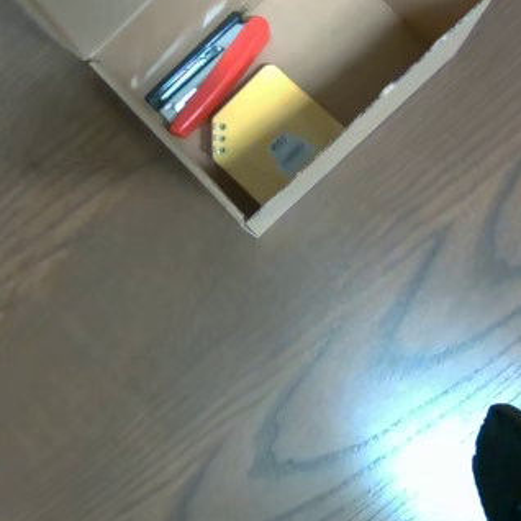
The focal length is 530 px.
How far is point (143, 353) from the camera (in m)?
0.397
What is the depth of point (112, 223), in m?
0.407
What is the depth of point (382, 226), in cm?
37.8
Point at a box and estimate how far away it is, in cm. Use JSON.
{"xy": [374, 10], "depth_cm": 38.9}
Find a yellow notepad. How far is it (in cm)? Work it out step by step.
Pixel: (276, 128)
Endpoints: (229, 172), (306, 95)
Apparent span = √((306 - 229)² + (172 - 95)²) = 109 px
Physical span ≈ 7.8 cm
Distance = focal length · physical span / apparent span = 530 · 7.8 / 109 = 37.9 cm
